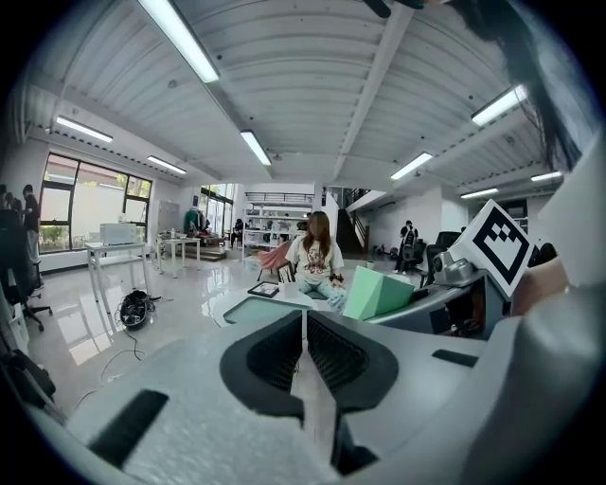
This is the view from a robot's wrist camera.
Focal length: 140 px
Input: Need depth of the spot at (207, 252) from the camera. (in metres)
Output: Depth: 3.946m.
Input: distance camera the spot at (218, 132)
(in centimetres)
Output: Roughly 207.1cm.
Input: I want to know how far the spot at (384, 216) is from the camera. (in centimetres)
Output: 555.7cm or so.
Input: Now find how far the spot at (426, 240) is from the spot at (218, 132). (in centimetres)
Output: Roughly 618.3cm in a straight line.
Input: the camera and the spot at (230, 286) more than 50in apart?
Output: yes
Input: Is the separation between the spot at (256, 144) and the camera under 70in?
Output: no
